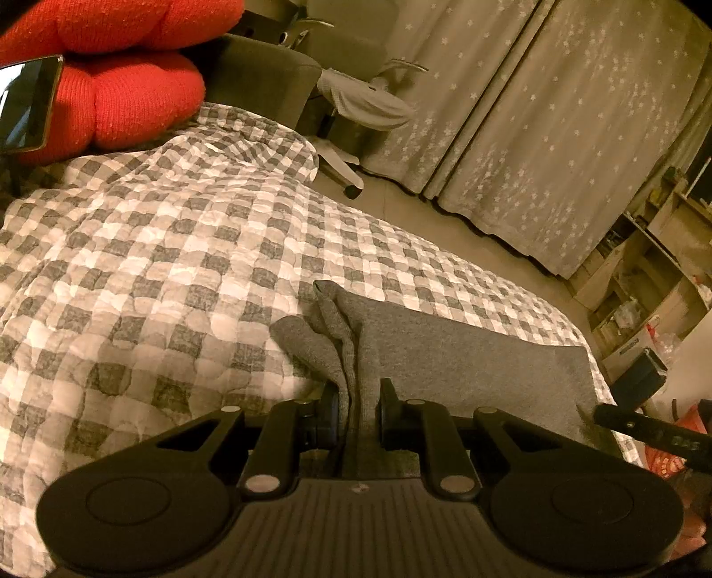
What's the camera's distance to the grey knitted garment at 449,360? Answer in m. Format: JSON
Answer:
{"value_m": 0.190}
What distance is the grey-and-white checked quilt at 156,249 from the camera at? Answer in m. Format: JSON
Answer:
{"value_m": 0.179}
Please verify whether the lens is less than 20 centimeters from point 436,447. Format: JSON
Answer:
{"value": true}
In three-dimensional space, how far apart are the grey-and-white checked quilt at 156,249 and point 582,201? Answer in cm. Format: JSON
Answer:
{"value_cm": 220.3}
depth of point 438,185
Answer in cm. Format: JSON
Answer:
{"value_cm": 169.9}
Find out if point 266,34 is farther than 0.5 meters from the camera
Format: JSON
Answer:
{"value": true}
